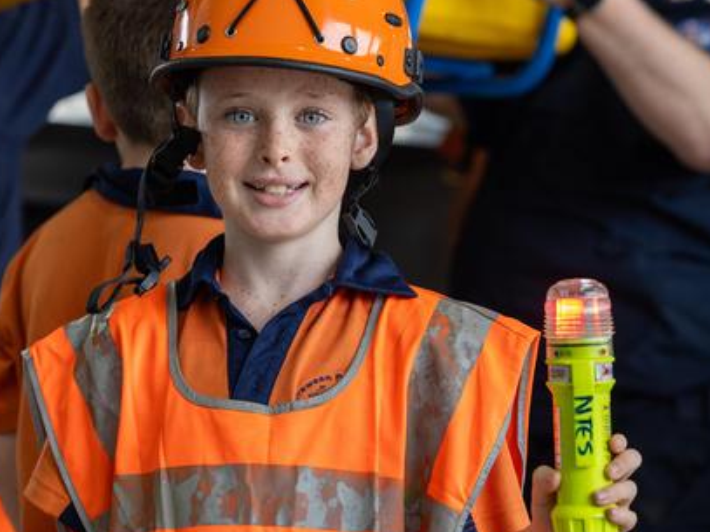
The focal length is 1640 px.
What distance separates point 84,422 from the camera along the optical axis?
1.91 metres

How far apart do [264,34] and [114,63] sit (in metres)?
0.56

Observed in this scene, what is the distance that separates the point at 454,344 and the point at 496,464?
142mm

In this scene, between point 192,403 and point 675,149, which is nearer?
point 192,403

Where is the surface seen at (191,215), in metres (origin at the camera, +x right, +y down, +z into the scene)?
(-0.23, -0.07, 2.31)

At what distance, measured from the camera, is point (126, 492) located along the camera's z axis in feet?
6.11

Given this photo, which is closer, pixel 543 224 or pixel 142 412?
pixel 142 412

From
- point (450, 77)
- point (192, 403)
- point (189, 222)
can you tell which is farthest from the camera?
point (450, 77)

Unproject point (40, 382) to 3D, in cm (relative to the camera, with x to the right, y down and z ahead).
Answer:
(-37, 14, 193)

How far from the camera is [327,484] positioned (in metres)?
1.81

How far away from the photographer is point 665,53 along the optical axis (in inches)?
129

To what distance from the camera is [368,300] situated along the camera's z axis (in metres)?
1.92

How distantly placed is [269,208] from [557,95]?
68.8 inches

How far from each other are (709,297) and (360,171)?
5.45 feet

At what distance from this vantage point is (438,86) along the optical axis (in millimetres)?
3265

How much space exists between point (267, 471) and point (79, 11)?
161cm

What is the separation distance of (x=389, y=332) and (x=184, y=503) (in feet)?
0.99

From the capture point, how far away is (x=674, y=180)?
3441 mm

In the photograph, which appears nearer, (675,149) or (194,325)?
(194,325)

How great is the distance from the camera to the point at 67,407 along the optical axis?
1.91 m

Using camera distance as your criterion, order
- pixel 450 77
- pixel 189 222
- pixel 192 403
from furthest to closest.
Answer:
pixel 450 77
pixel 189 222
pixel 192 403

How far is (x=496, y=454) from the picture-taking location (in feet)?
5.96

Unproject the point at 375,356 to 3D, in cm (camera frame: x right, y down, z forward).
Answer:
(2, 10, 185)
